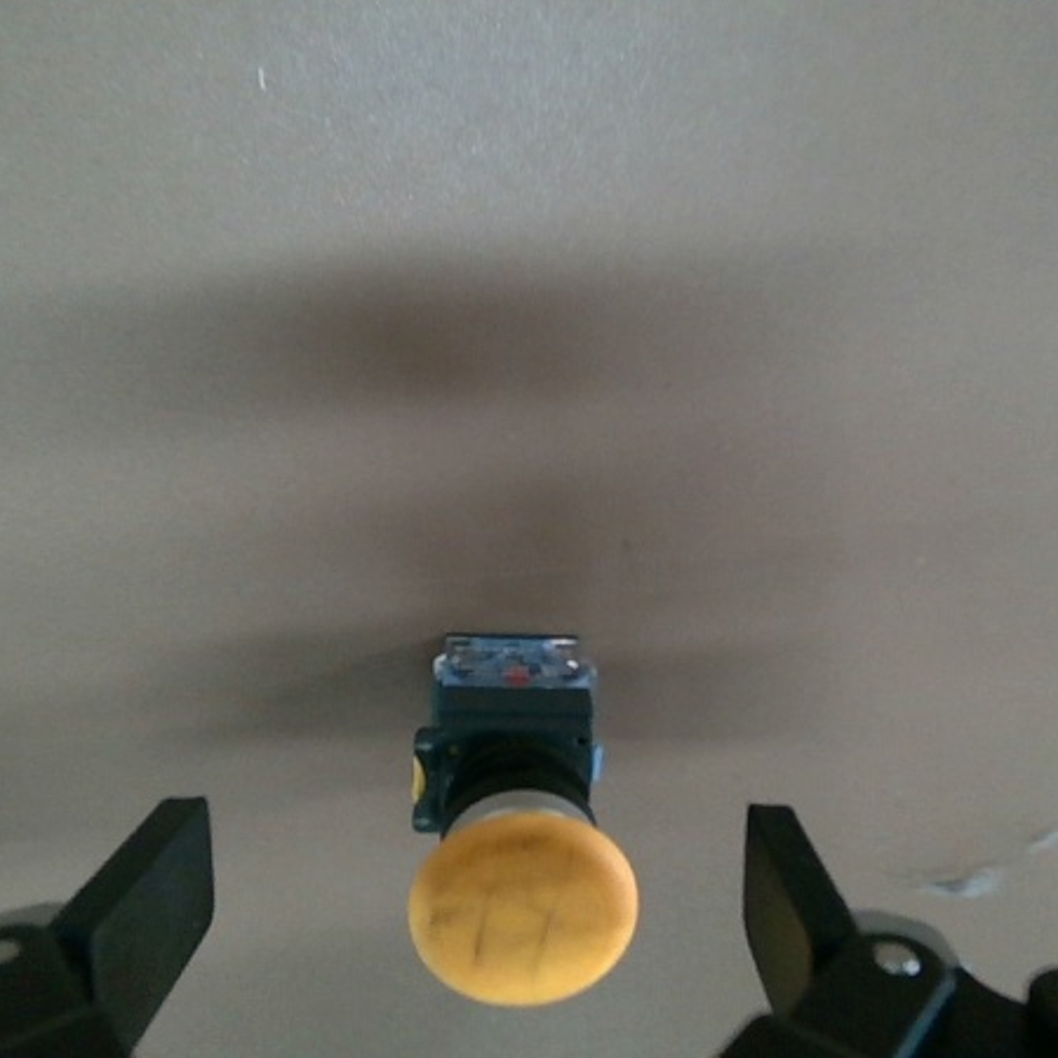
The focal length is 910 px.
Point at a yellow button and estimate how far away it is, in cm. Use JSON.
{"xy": [527, 899], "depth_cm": 14.9}
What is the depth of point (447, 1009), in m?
0.253
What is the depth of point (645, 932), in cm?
25.0
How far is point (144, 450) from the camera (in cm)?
19.9
